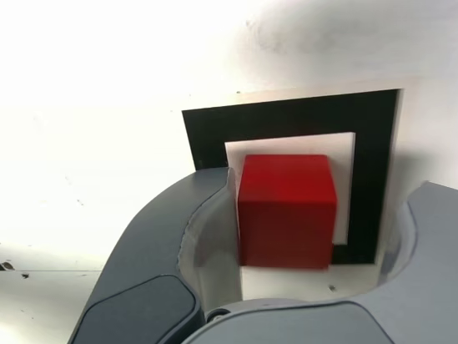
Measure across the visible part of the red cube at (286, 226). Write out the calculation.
True size: about 5.3 cm
Edge pixels: (285, 266), (288, 154)
Size in the image = sqrt((288 - 285)^2 + (266 - 154)^2) = 112 px
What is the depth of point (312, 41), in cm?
13.1
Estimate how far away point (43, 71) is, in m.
0.153
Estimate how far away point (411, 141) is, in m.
0.150
